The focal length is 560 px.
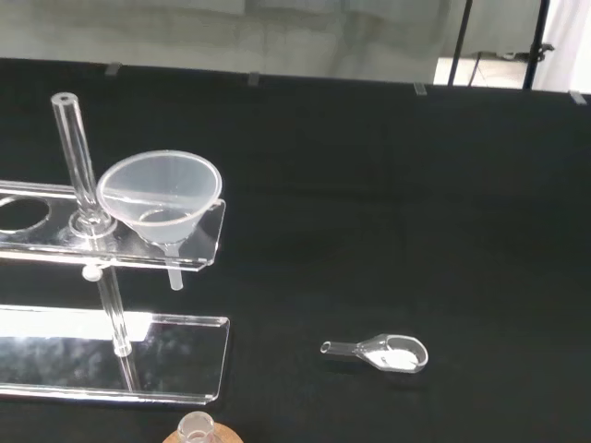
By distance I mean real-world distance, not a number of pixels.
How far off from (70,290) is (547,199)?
0.620 metres

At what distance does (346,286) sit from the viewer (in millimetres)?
638

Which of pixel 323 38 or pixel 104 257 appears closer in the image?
pixel 104 257

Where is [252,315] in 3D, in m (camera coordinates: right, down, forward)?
(-0.049, 0.099, 0.600)

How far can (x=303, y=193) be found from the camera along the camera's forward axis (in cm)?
76.1

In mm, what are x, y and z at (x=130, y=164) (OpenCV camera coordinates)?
(-129, -44, 436)

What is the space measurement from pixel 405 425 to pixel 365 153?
43.4cm

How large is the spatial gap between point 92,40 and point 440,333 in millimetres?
996

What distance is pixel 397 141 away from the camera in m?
0.870

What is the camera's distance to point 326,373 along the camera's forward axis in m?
0.552

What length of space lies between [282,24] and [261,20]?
0.043 metres

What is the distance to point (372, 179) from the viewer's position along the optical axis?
2.602 feet

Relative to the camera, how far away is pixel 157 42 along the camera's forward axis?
122.4cm

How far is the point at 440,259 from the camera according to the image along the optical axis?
68.1 centimetres

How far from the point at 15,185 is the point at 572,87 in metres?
1.150

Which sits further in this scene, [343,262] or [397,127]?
[397,127]

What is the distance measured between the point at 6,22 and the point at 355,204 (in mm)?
906

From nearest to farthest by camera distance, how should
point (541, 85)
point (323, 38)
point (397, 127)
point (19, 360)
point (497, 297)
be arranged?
1. point (19, 360)
2. point (497, 297)
3. point (397, 127)
4. point (323, 38)
5. point (541, 85)

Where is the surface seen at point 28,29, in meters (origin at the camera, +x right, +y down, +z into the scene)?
(-0.569, -0.408, 1.199)

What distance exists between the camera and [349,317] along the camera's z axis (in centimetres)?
60.6

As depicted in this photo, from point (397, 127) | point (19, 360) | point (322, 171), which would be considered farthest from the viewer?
point (397, 127)

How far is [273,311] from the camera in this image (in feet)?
1.985
